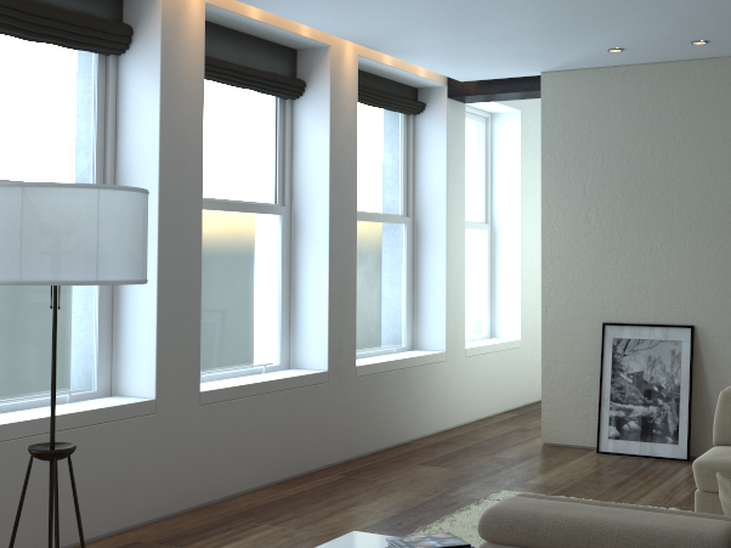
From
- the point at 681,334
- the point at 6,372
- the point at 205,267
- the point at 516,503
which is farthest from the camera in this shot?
the point at 681,334

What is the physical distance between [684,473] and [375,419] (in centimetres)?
229

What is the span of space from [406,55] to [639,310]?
265cm

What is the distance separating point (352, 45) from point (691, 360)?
344 cm

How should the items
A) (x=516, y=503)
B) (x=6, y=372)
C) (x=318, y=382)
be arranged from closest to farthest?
(x=516, y=503), (x=6, y=372), (x=318, y=382)

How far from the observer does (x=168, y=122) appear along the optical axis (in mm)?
6134

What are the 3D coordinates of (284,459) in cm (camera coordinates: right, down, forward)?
(-53, 123, 723)

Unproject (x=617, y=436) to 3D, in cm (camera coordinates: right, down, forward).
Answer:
(191, 123, 821)

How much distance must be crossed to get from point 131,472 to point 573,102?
4.60 m

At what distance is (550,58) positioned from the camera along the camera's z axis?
8.08m

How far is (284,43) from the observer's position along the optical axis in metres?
7.57

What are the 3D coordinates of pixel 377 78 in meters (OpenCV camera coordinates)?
(0.10, -1.62, 8.86)

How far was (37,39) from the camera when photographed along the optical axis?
18.5ft

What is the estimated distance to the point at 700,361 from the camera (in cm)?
806

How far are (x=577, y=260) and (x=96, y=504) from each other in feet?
14.3

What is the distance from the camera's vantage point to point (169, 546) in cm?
558

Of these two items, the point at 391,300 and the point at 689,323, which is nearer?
the point at 689,323

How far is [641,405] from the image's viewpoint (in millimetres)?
8158

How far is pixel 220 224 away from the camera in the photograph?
712cm

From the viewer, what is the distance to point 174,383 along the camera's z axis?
20.4 feet

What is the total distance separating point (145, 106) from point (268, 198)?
5.58ft

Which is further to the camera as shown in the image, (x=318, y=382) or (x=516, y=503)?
(x=318, y=382)

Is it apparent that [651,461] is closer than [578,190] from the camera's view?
Yes
